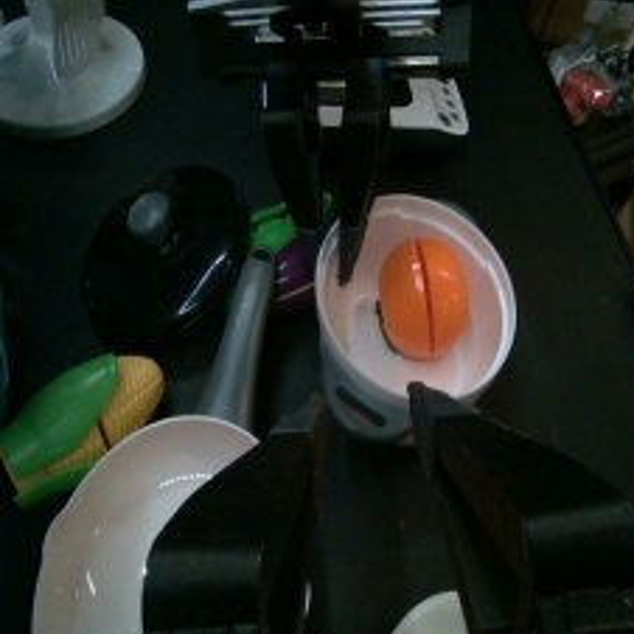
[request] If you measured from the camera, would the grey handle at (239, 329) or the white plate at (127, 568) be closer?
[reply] white plate
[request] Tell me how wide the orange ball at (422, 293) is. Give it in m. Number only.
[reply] 0.057
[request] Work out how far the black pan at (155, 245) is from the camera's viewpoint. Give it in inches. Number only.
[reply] 11.2
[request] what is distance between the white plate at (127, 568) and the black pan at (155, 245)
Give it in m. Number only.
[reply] 0.148
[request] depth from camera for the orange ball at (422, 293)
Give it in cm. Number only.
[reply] 27.5
